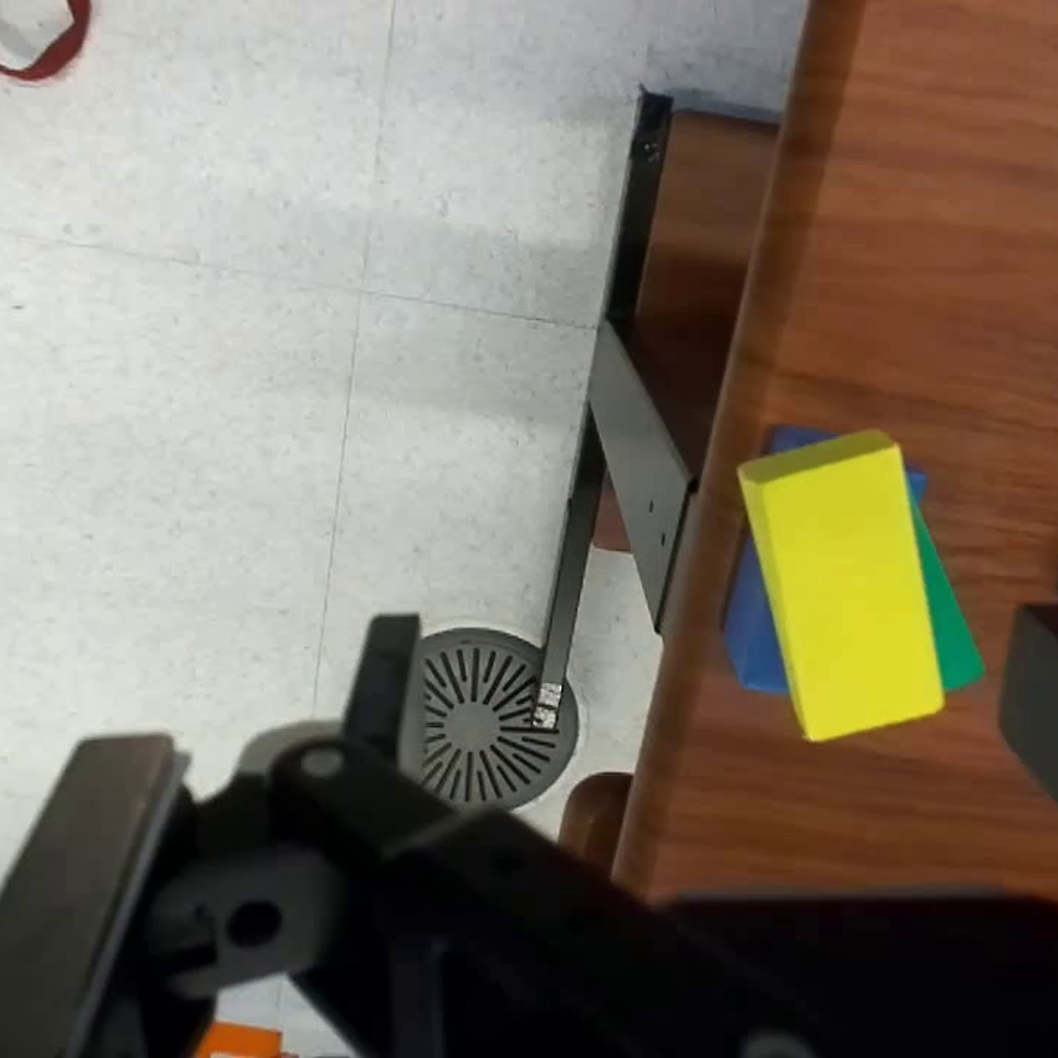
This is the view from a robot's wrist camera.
For the green block near column 957, row 656 versus the yellow bar in the camera frame, the vertical direction is down.
to get centred horizontally in the frame, the yellow bar needs to go left.
